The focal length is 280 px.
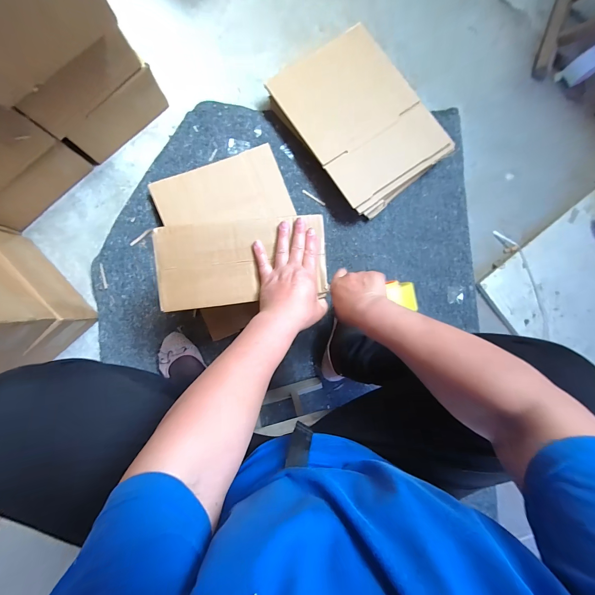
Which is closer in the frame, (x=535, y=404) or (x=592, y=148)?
(x=535, y=404)

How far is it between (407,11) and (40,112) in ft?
3.084

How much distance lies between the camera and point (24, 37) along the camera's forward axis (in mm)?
418

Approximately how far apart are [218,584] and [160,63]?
962mm

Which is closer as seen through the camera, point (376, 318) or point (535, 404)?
point (535, 404)

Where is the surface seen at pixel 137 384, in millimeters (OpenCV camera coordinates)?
(-217, 118, 377)

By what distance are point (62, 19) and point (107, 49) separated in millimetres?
90

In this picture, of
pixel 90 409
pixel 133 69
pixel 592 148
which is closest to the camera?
pixel 90 409

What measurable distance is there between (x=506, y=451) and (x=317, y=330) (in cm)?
45.2

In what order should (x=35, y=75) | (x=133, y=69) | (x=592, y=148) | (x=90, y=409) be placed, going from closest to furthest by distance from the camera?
(x=90, y=409) < (x=35, y=75) < (x=133, y=69) < (x=592, y=148)

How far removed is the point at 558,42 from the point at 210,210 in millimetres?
1060

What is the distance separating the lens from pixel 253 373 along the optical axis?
0.999ft

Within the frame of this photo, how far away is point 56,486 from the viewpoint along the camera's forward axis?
298 mm

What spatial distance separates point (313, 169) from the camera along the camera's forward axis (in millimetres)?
722

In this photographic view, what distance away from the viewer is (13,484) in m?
0.272

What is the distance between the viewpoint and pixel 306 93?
0.695 metres

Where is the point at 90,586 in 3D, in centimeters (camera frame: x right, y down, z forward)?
(-12.3, 17.2, 16.6)

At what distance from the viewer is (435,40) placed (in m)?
0.781

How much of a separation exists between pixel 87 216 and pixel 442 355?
80.2 centimetres

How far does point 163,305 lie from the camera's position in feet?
1.358

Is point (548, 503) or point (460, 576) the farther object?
point (548, 503)

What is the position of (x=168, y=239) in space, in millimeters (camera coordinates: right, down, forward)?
(-189, -85, 407)

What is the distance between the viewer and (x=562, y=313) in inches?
28.98
